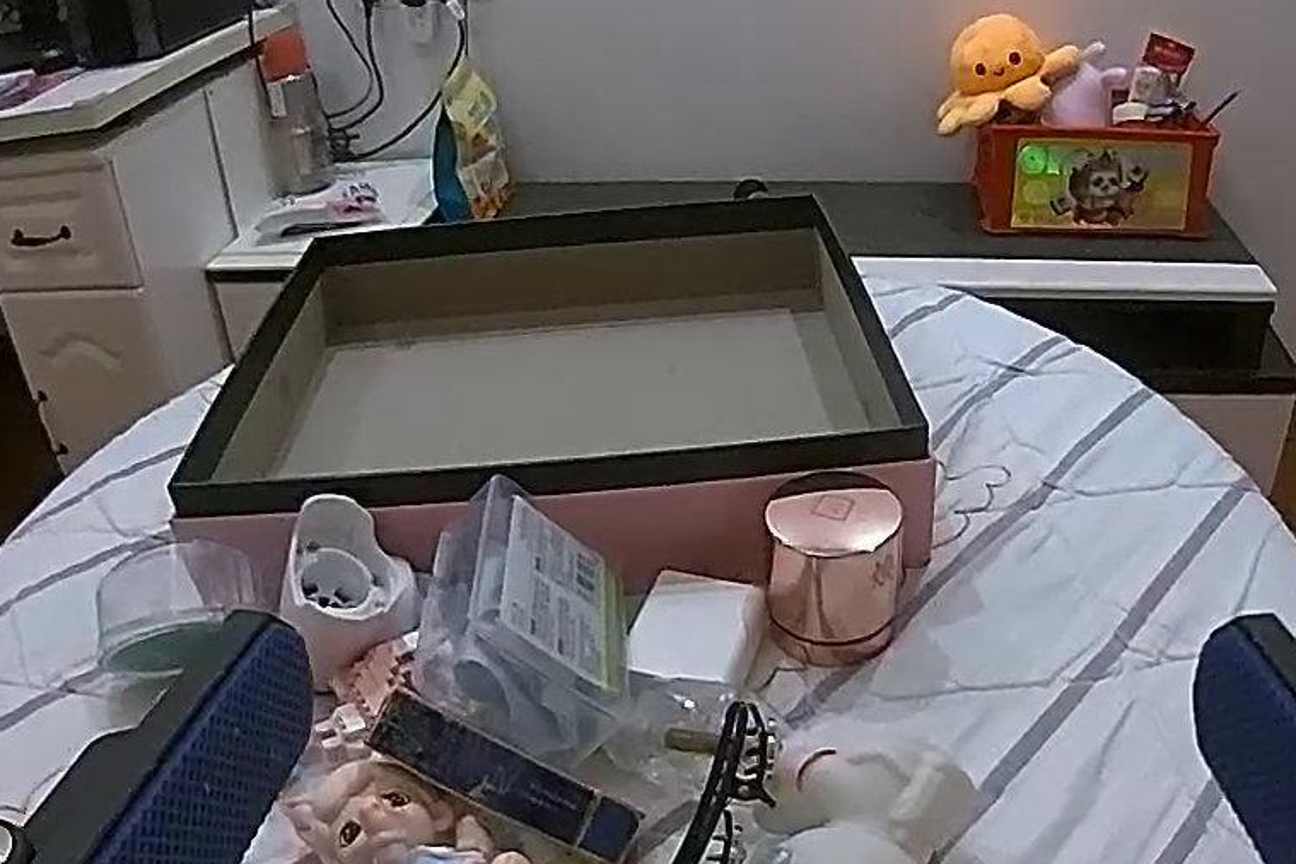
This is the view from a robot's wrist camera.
Would the orange plush have to shift to the right or to the left to be centred horizontally in the shot? Format: JSON
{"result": "left"}
To bring the small doll to the rose-gold jar, is the motion to the right or to the left in the image? Format: JSON
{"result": "right"}
Toward the small doll in the image: is the rose-gold jar moved up or down? Format: JSON
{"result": "down"}
Image-space vertical direction of the rose-gold jar relative to the orange plush: up or down? Format: JSON
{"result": "down"}
Is the orange plush a place that the rose-gold jar reaches by moving closer to the camera or farther from the camera? Format: JSON
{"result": "farther"}
The small doll is the target. Does the orange plush need to go farther from the camera or closer to it to reach it? Answer with one word. Format: JSON
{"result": "closer"}
Is the rose-gold jar narrower than a width of 3.2 centimeters? Format: JSON
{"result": false}
